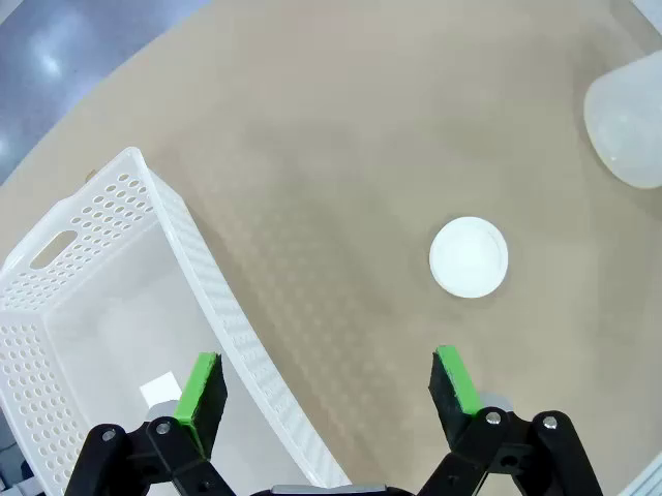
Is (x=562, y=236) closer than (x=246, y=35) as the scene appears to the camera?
Yes

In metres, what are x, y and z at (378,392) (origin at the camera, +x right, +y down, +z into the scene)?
(0.033, 0.094, 0.243)

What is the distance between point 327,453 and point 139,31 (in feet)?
5.595

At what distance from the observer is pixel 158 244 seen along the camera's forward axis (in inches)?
10.64

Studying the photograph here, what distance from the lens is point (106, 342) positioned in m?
0.267

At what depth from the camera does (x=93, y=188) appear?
20.2 cm

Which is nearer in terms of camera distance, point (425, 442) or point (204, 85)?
point (425, 442)

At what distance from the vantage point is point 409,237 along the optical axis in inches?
10.03

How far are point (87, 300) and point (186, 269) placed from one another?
0.518 ft

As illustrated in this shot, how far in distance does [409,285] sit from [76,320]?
27.9 centimetres

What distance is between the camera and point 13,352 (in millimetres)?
221

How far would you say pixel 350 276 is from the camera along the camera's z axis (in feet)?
0.836

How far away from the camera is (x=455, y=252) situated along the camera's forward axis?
244 mm

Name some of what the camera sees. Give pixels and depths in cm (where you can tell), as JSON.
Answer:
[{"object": "tabletop", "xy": [341, 135], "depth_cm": 26.9}, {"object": "white basket", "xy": [211, 310], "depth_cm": 18.9}, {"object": "round white lid", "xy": [470, 258], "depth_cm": 24.2}, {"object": "small white scrap", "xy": [161, 391]}]

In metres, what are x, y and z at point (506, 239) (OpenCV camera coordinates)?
(0.126, -0.011, 0.249)

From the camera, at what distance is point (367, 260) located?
0.255m

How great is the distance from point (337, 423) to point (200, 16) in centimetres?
38.2

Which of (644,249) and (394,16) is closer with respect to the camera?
(644,249)
